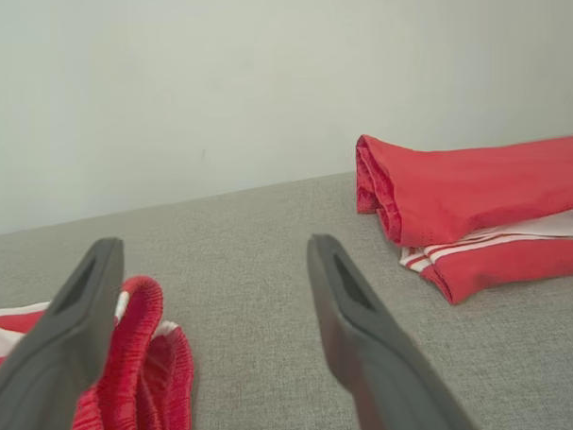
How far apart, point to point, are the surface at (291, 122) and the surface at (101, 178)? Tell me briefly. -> I get 28.6 cm.
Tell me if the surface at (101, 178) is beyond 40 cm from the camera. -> yep
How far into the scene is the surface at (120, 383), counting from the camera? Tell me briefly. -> Looks like 19.1 cm.
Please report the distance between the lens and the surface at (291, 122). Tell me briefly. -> The camera is 63.0 cm from the surface at (291, 122).
